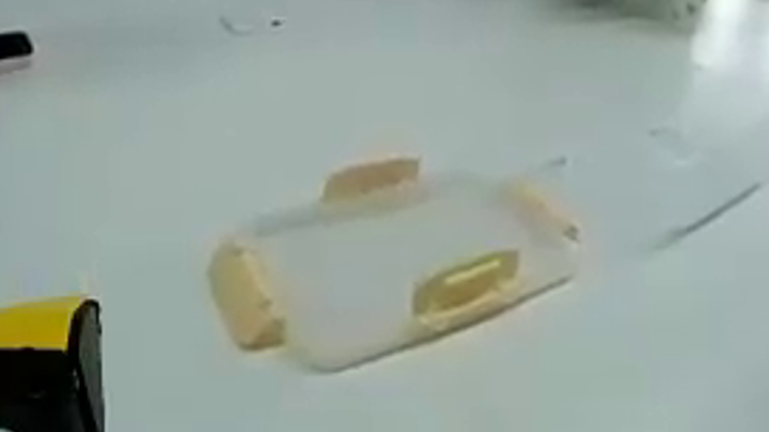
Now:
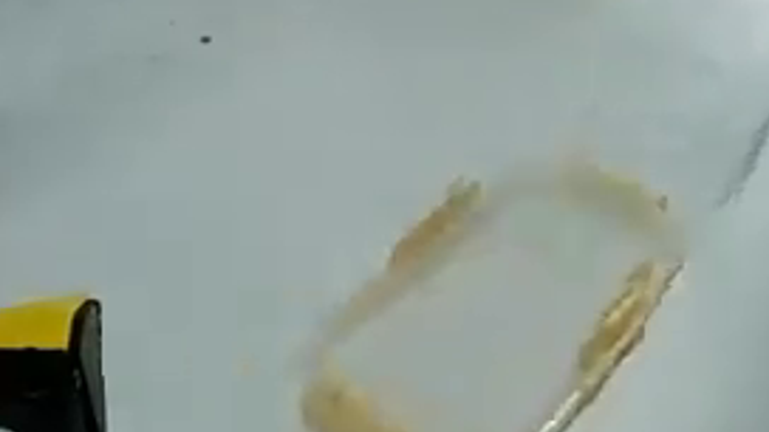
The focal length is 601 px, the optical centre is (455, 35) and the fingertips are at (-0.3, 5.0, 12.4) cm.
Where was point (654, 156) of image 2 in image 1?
[590, 202]
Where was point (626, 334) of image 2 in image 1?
[476, 302]
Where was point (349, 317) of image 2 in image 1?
[276, 220]
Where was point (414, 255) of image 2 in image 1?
[344, 196]
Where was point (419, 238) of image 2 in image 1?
[351, 182]
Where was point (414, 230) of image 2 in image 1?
[347, 170]
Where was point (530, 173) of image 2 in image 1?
[473, 178]
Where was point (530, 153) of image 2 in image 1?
[484, 166]
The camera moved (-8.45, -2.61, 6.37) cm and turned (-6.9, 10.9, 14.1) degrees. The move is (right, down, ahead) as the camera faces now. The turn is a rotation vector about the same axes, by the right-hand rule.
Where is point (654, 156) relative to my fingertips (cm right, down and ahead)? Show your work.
In image 1: (590, 202)
Lens distortion: small
Without the rotation = (590, 202) rotated by (6.9, -10.9, -14.1) degrees = (499, 101)
Disparity in x = 499 - 654 = -155 px
Pixels from centre = 499 - 455 = 44 px
Depth = (focal length × move right - pixels from centre × move ahead) / disparity = (601 × (-8.45) - 44 × 6.37) / (-155) = (-5078.45 - 280.28) / (-155) = -5358.73 / (-155) = 34.6 cm
Right of the camera ≈ 12.1 cm
Down from the camera ≈ 7.4 cm
Offset = (right, down, depth) - fingertips = (12.1, 7.4, 34.6) - (-0.3, 5.0, 12.4) = (12.4, 2.4, 22.2) cm
If I closed now, would that point be between the fingertips? no
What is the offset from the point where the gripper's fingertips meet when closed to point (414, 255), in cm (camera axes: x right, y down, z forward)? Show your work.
In image 1: (344, 196)
Lens distortion: small
Without the rotation = (344, 196) rotated by (6.9, -10.9, -14.1) degrees = (262, 163)
Disparity in x = 262 - 414 = -152 px
Pixels from centre = 262 - 455 = -193 px
Depth = (focal length × move right - pixels from centre × move ahead) / disparity = (601 × (-8.45) - (-193) × 6.37) / (-152) = (-5078.45 - (-1229.41)) / (-152) = -3849.04 / (-152) = 25.3 cm
Right of the camera ≈ -1.8 cm
Down from the camera ≈ 9.8 cm
Offset = (right, down, depth) - fingertips = (-1.8, 9.8, 25.3) - (-0.3, 5.0, 12.4) = (-1.5, 4.8, 12.9) cm
If I closed now, would that point be between the fingertips? no
